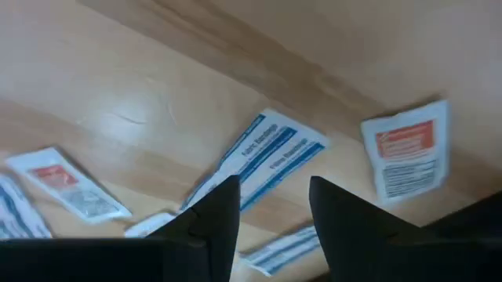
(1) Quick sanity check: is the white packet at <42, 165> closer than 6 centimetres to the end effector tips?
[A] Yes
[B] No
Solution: B
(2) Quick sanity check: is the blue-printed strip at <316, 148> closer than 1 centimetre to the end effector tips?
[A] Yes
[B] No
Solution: B
